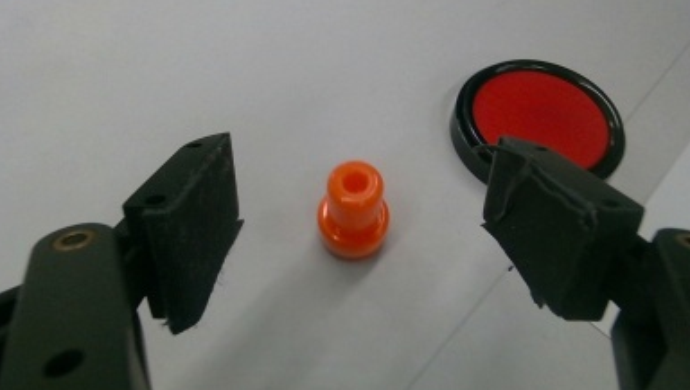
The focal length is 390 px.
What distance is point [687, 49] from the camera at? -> Approx. 20.3 cm.
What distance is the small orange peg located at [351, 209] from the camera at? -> Approx. 12.0 cm.
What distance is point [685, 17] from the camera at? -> Approx. 21.5 cm.
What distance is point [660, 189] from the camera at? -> Approx. 16.3 cm.
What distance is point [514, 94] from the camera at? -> Approx. 17.1 cm.
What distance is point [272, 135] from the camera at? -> Approx. 17.3 cm.
